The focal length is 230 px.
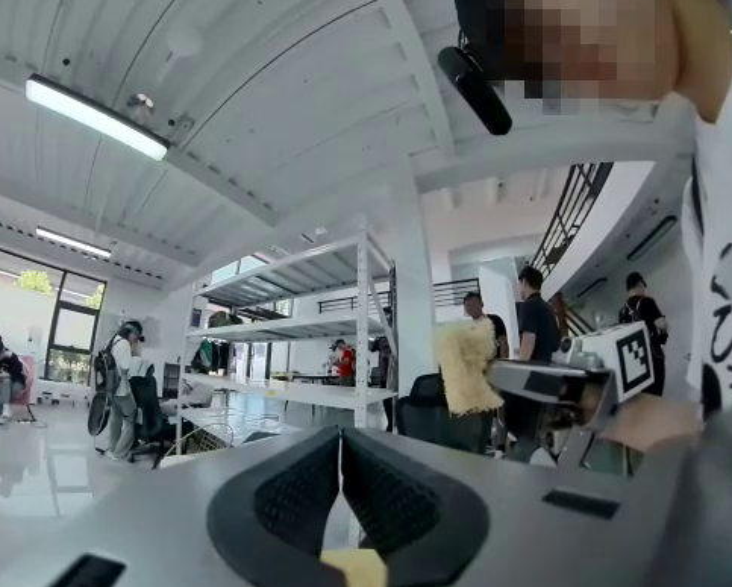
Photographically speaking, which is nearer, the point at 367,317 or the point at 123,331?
the point at 367,317

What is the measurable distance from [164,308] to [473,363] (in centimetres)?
558.8

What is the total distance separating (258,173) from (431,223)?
4.295 m

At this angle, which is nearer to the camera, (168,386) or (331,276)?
(331,276)

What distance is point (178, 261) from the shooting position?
298.6cm

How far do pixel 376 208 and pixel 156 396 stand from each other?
2.793 meters

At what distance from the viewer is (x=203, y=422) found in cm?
147.0

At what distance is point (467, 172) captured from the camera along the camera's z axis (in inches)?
67.59

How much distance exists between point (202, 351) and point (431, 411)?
5390mm

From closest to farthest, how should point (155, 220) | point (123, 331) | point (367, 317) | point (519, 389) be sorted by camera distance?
point (519, 389)
point (367, 317)
point (123, 331)
point (155, 220)

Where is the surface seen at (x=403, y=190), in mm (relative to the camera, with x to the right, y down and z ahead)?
(313, -829, 1793)

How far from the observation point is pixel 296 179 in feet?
6.901

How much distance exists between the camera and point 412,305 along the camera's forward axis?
4.899ft

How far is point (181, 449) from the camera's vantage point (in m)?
1.520

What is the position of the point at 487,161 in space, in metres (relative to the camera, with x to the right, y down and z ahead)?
(0.948, -1.021, 1.595)

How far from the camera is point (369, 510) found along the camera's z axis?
0.243ft

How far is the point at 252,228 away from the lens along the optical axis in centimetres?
275.0

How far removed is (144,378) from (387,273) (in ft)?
8.030

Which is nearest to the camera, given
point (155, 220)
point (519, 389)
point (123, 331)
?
point (519, 389)

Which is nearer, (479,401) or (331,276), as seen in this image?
(479,401)

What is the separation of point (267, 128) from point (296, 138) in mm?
248

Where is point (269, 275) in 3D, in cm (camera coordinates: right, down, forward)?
(-75.2, -15.2, 168.9)

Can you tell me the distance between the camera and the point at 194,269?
340.0 cm
